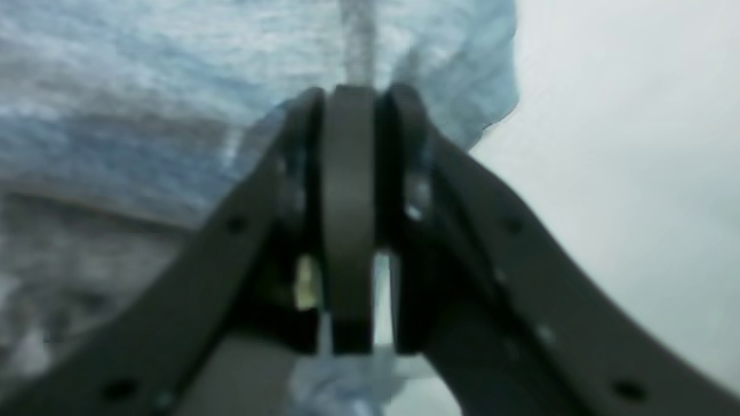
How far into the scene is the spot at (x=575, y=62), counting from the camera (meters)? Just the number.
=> 0.196
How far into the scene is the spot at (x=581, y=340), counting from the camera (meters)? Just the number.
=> 0.064
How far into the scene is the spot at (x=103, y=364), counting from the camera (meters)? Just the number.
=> 0.065
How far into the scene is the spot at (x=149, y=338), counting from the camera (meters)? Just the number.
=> 0.068
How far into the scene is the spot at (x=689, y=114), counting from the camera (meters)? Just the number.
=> 0.213
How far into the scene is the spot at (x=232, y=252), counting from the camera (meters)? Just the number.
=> 0.081
